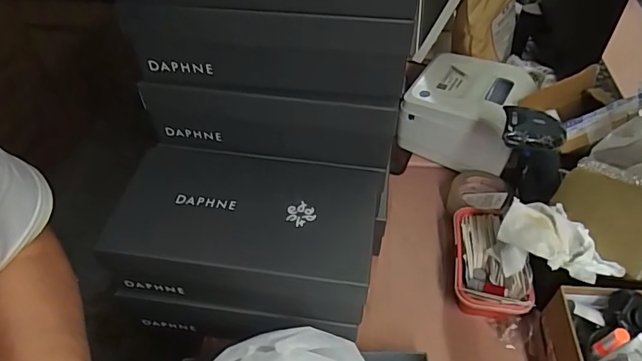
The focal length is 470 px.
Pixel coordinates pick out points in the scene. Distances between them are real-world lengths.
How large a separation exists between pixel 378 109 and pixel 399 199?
0.329 m

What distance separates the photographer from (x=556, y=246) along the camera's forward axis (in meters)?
0.574

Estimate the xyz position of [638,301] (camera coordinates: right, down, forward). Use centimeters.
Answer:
(36.8, 14.0, 54.3)

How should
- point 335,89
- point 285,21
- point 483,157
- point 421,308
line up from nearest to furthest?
point 285,21 < point 335,89 < point 421,308 < point 483,157

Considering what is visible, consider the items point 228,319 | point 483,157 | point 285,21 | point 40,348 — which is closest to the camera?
point 40,348

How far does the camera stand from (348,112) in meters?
0.517

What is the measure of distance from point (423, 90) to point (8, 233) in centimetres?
63.7

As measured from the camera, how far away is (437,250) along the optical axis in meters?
0.740

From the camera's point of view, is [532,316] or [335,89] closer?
[335,89]

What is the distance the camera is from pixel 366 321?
662 millimetres

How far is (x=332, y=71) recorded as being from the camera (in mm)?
494

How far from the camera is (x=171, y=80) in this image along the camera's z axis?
1.726ft

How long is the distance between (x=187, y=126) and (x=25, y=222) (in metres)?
0.260

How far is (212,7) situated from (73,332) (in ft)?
1.020

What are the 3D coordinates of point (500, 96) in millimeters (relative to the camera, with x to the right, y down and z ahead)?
(303, -141, 788)

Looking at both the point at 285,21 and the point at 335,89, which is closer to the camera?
the point at 285,21

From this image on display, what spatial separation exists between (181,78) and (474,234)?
459 mm

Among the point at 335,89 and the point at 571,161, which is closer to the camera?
the point at 335,89

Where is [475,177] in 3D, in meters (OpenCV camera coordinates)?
(0.260, -0.005, 0.783)

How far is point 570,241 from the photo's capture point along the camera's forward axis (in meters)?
0.574

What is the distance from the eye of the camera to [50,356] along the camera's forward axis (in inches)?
11.97

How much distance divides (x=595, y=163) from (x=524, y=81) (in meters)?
0.216

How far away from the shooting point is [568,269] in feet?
1.852
